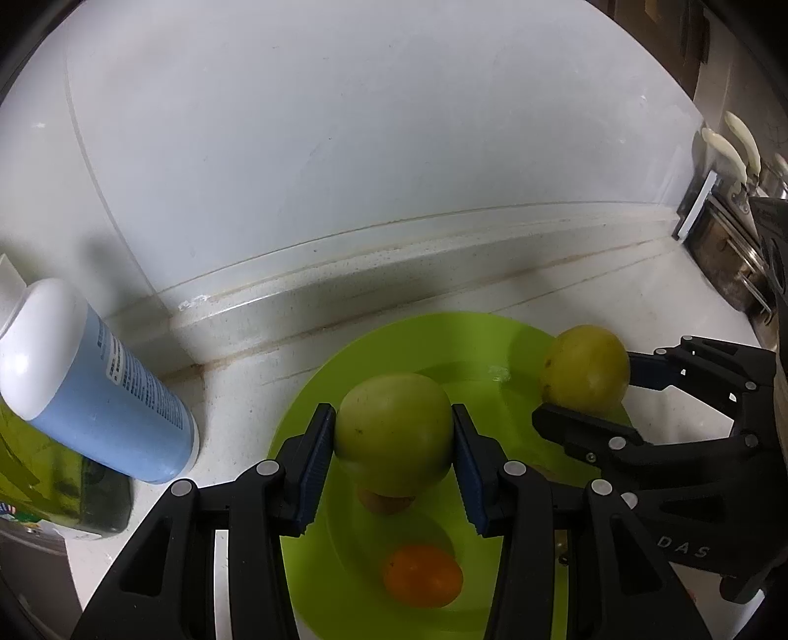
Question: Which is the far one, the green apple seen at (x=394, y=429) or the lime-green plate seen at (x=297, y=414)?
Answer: The lime-green plate is the more distant one.

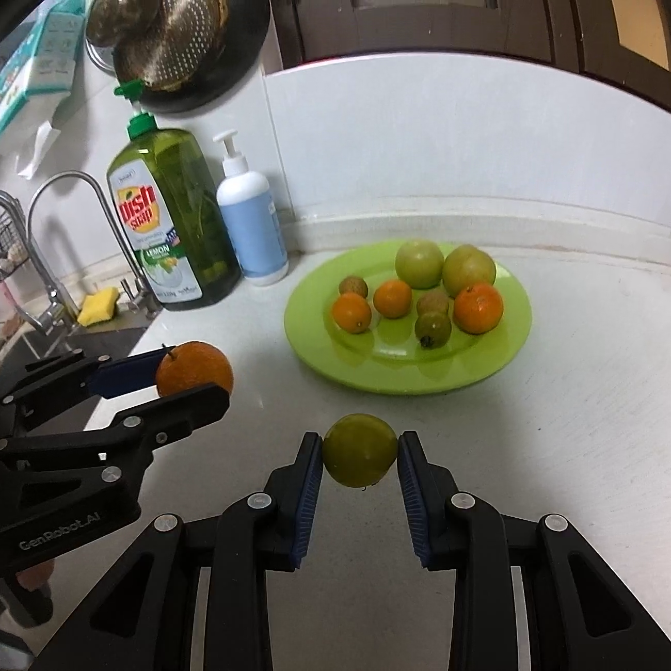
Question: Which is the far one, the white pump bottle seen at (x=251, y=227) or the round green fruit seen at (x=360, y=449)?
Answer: The white pump bottle is the more distant one.

